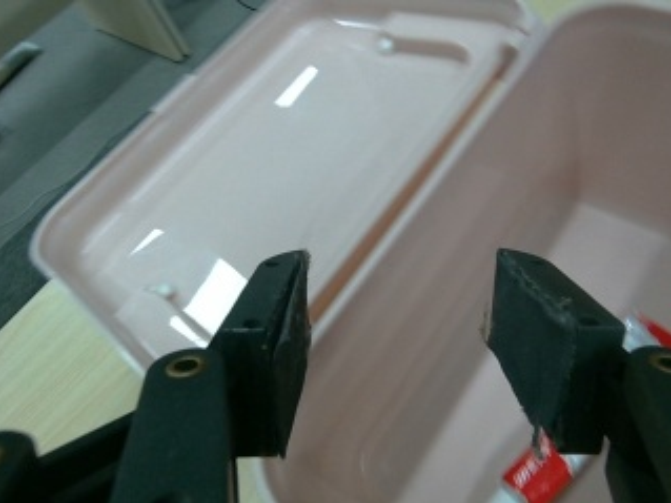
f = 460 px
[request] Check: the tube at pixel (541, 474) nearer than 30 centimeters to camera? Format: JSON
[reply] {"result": true}
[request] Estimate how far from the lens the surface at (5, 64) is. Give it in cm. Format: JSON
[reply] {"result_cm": 184.0}
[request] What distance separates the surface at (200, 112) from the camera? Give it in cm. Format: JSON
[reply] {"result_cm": 27.1}
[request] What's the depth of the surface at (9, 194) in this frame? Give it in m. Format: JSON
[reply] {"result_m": 1.498}
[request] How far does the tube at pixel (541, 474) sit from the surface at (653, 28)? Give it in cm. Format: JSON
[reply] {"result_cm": 19.1}
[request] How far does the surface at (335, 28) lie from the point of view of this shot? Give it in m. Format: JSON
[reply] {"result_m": 0.277}
